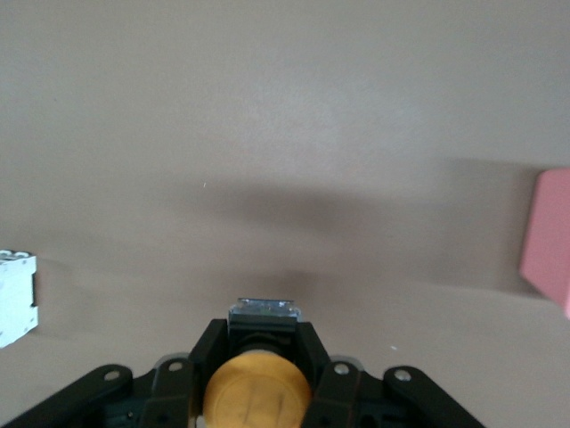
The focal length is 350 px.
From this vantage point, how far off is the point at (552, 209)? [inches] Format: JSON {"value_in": 10.3}
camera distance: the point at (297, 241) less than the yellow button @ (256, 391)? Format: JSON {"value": false}
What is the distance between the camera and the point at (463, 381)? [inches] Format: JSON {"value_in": 12.7}
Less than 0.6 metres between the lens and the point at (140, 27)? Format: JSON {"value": true}
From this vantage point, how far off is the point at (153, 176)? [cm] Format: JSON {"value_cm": 31.1}
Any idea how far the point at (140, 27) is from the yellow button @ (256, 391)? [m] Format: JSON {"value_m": 0.303}
